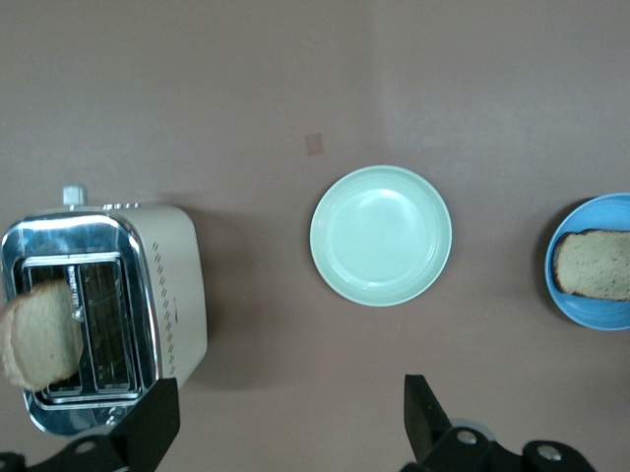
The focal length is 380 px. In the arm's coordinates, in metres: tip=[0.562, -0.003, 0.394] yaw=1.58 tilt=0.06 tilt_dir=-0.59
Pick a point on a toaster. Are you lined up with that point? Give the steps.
Toaster: pixel (125, 258)
Going straight down, the gripper lands at: (320, 247)
Error right in the picture ~ -0.192 m
Error up in the picture ~ 0.017 m, ignoring height (the point only appears below the landing spot because of the viewpoint)
Picture right, in the arm's axes = (cos(yaw), sin(yaw)) = (cos(1.58), sin(1.58)) = (-0.009, 1.000)
Picture up, in the arm's axes = (-sin(yaw), cos(yaw)) = (-1.000, -0.009)
Move = error right * picture right + error up * picture up = -0.192 * (-0.009, 1.000) + 0.017 * (-1.000, -0.009) = (-0.015, -0.192) m
New position = tip + move = (0.562, -0.003) + (-0.015, -0.192) = (0.547, -0.195) m
Distance to move = sqrt((-0.015)**2 + (-0.192)**2) = 0.193 m
Lined up (within 0.02 m)? 0.193 >= 0.02, so no
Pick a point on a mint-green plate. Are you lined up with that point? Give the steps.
Mint-green plate: pixel (381, 233)
Going straight down, the gripper lands at: (320, 247)
Error right in the picture ~ 0.088 m
Error up in the picture ~ 0.017 m
Picture right, in the arm's axes = (cos(yaw), sin(yaw)) = (cos(1.58), sin(1.58)) = (-0.009, 1.000)
Picture up, in the arm's axes = (-sin(yaw), cos(yaw)) = (-1.000, -0.009)
Move = error right * picture right + error up * picture up = 0.088 * (-0.009, 1.000) + 0.017 * (-1.000, -0.009) = (-0.018, 0.088) m
New position = tip + move = (0.562, -0.003) + (-0.018, 0.088) = (0.544, 0.085) m
Distance to move = sqrt((-0.018)**2 + 0.088**2) = 0.090 m
Lined up (within 0.02 m)? 0.090 >= 0.02, so no
